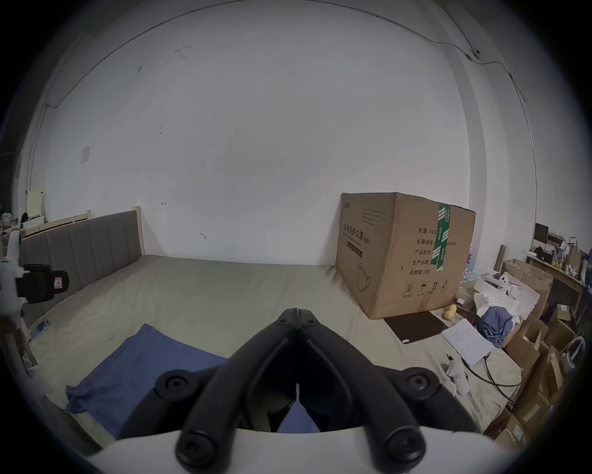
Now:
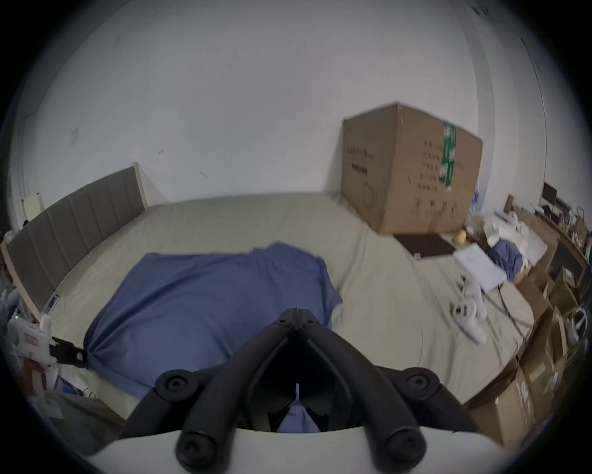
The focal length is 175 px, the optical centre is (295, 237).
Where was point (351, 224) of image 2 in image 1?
[344, 307]
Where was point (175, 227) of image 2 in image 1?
[171, 289]
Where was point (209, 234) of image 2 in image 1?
[205, 307]
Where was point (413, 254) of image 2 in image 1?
[401, 339]
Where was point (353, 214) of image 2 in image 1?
[347, 293]
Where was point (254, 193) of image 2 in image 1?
[251, 261]
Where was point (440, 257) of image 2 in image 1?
[428, 339]
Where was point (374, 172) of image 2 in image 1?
[369, 257]
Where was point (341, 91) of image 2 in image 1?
[342, 165]
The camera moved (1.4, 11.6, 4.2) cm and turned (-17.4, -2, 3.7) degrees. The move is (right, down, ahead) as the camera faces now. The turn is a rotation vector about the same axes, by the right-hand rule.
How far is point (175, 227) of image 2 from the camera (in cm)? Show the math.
Same point in image 1: (171, 289)
Lens distortion: too large to triangulate
Depth by eye ≈ 70.5 cm
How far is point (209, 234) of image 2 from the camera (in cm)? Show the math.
Same point in image 1: (205, 307)
Lens distortion: too large to triangulate
Depth by eye ≈ 63.5 cm
